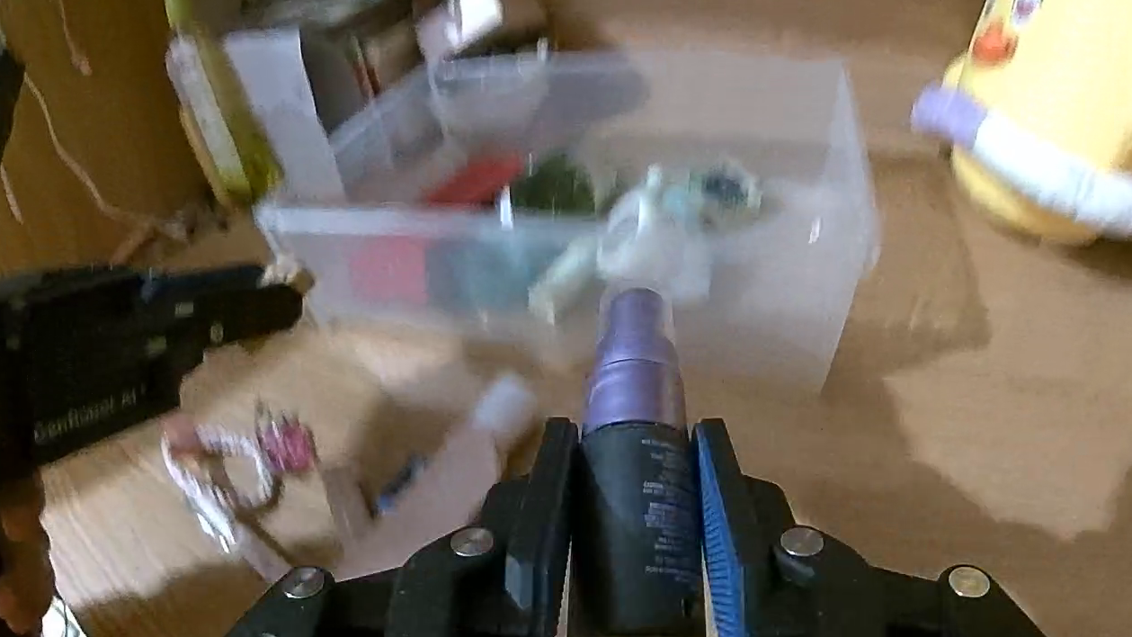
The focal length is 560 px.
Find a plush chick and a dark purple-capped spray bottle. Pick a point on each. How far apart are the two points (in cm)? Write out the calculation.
Plush chick: at (1076, 49), depth ~ 16.9 cm
Dark purple-capped spray bottle: at (637, 590), depth ~ 8.4 cm
Difference in the image plane ~ 25.6 cm
Depth difference = 16.9 - 8.4 = 8.5 cm
Distance = sqrt(difference in the image plane**2 + depth difference**2) = sqrt(25.6**2 + 8.5**2) = 27.0 cm
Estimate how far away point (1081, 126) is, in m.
0.177
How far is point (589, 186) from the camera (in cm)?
24.6
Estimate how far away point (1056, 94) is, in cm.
18.2
